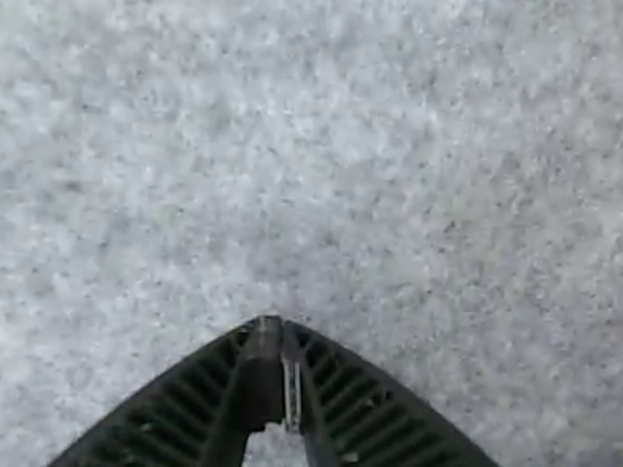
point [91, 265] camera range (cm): 12.5
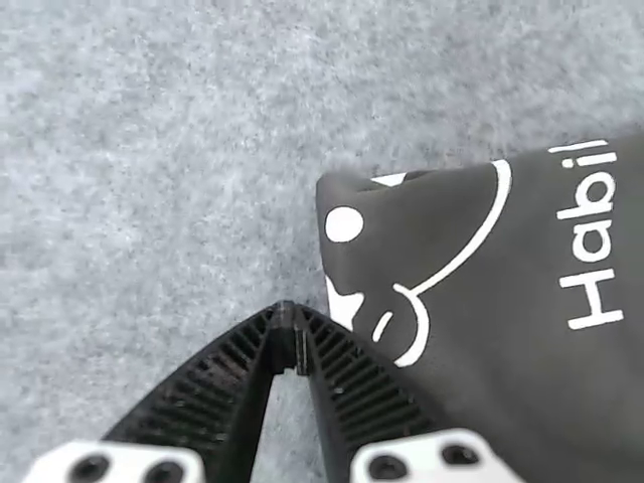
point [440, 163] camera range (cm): 15.7
